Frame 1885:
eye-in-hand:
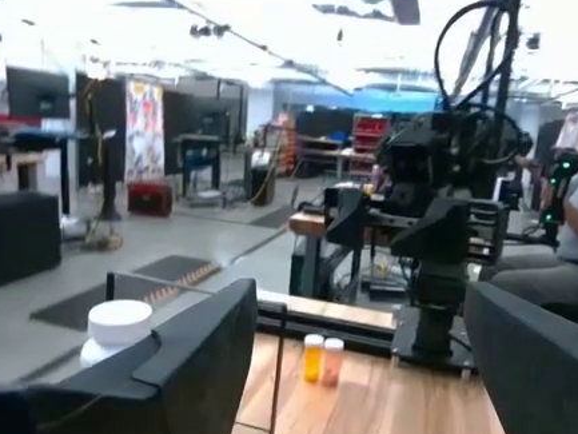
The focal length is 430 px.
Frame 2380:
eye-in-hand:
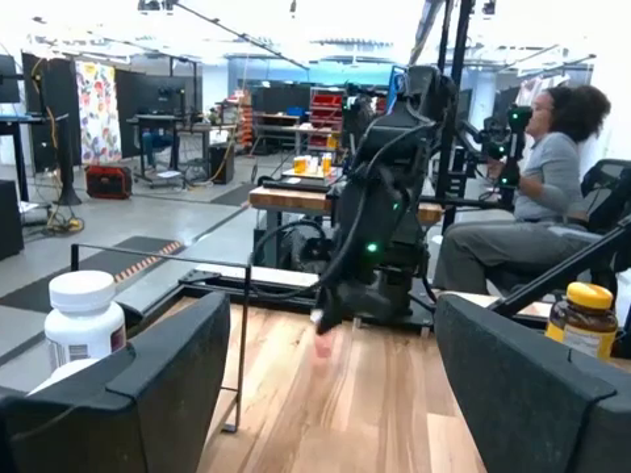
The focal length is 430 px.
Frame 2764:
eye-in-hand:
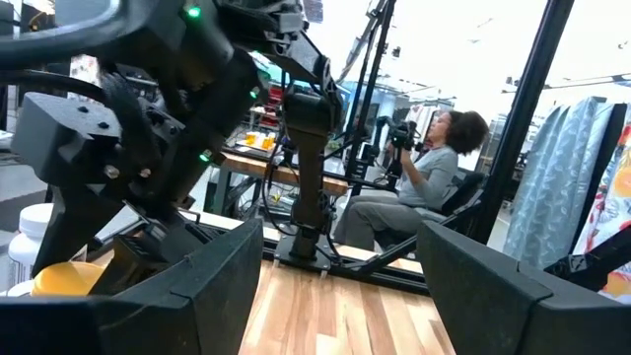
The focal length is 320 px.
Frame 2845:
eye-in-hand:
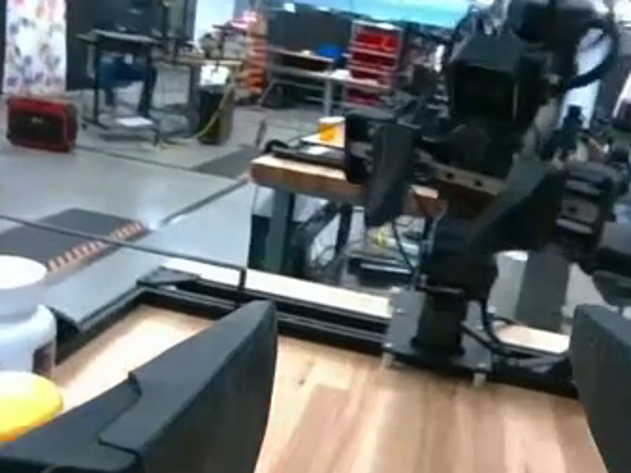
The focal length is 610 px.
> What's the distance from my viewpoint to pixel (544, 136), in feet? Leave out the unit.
1.2
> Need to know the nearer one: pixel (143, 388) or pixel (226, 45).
pixel (143, 388)
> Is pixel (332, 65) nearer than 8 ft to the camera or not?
No
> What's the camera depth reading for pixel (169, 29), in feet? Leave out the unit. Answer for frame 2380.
16.4
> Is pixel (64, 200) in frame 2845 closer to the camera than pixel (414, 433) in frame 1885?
No
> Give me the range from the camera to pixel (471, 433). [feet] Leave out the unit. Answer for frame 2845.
1.9
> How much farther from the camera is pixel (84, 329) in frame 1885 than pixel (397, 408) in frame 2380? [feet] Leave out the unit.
6.7
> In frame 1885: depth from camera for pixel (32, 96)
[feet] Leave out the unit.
12.9
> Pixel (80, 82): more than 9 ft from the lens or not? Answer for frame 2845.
Yes
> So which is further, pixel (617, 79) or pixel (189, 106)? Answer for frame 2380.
pixel (189, 106)
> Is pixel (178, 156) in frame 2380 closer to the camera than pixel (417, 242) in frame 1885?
No
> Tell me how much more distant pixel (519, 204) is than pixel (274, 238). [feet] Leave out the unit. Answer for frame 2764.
6.8
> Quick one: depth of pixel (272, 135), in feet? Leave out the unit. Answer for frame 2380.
17.5
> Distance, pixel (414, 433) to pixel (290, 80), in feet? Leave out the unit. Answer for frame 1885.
16.8
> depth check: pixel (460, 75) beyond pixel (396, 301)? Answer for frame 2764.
Yes
